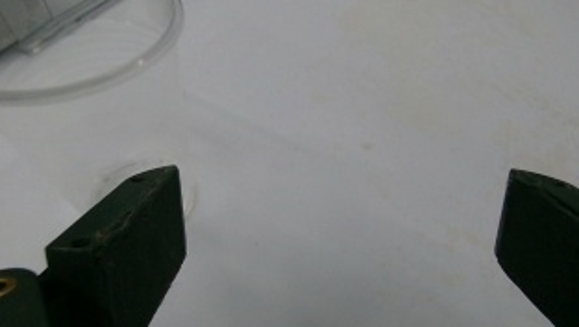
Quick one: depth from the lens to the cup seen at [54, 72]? 0.151 m, roughly.
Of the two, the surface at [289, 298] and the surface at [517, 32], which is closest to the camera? Going with the surface at [289, 298].
